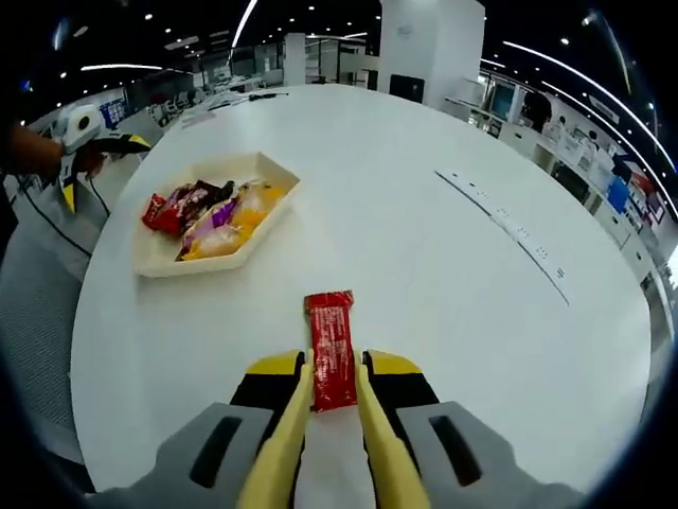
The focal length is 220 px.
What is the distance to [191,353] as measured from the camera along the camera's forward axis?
13.2 centimetres

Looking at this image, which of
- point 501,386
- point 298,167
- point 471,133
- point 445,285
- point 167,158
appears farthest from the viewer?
point 471,133

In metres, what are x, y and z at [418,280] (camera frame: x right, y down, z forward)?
(0.072, 0.021, 0.184)

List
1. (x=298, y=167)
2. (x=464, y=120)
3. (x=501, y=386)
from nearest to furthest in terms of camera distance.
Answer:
(x=501, y=386) < (x=298, y=167) < (x=464, y=120)

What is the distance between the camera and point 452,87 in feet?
6.272

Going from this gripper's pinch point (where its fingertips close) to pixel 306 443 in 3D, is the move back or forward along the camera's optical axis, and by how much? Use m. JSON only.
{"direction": "back", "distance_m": 0.028}

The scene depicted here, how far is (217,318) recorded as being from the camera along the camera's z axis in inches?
6.06

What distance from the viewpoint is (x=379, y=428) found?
5.1 centimetres

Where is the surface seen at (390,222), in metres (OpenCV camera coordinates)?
(0.059, -0.036, 0.234)

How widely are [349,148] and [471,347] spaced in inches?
14.19

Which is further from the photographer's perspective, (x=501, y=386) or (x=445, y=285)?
(x=445, y=285)

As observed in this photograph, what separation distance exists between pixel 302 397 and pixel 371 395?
25 mm

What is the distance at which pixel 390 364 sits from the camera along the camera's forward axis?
0.089 m

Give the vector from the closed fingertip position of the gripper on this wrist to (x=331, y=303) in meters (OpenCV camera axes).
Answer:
(-0.015, -0.022, 0.028)

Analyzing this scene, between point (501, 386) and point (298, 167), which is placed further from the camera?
point (298, 167)

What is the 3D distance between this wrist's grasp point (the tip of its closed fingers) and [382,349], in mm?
29

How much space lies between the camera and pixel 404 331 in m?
0.153

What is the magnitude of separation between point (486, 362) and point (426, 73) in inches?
116.37

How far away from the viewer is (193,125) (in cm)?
61.7

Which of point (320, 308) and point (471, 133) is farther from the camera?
point (471, 133)

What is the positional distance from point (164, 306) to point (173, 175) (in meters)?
0.307

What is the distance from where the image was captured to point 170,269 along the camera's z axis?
0.153 meters

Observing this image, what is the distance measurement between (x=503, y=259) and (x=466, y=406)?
0.169 metres

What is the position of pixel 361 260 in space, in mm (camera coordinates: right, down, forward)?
(23, 4, 197)

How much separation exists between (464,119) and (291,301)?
3392mm

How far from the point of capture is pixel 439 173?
1.064ft

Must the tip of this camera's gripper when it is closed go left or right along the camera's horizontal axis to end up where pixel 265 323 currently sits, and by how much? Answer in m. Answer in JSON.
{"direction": "left", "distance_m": 0.063}
